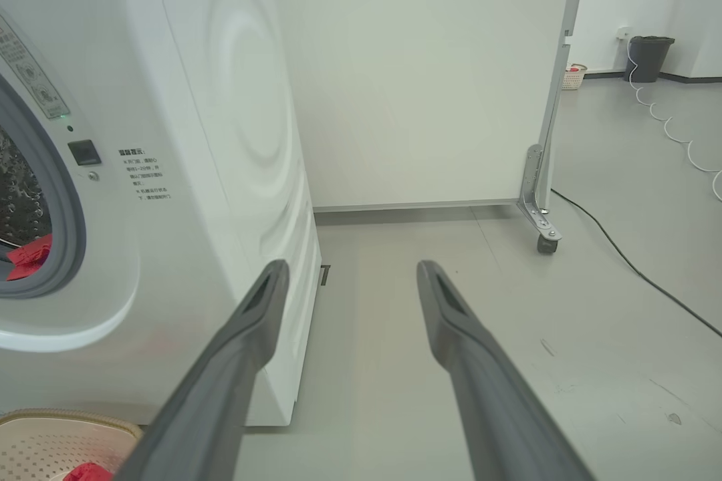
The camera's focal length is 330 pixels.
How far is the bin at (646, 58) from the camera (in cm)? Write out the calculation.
True size ≈ 27.0 cm
Opposite edges: (627, 56), (663, 61)
Apparent size = √((663 − 627)² + (61 − 56)²) = 36 px
Distance = focal length × true size ÷ apparent size = 330 × 27.0 ÷ 36 = 247.5 cm
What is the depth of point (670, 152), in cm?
124.9
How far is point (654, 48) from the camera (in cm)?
234.7
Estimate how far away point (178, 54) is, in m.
0.26
